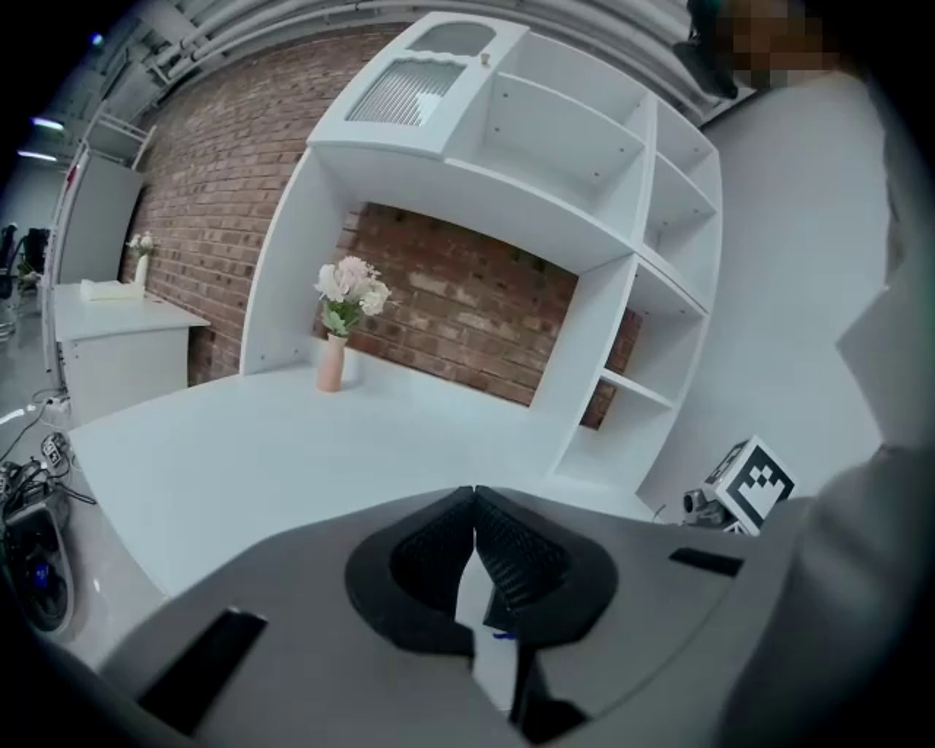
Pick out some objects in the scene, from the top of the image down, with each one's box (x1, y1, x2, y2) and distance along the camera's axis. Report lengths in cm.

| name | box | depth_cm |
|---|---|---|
| white flower bouquet | [314, 256, 390, 337] | 35.8 |
| pink vase | [317, 333, 346, 393] | 45.2 |

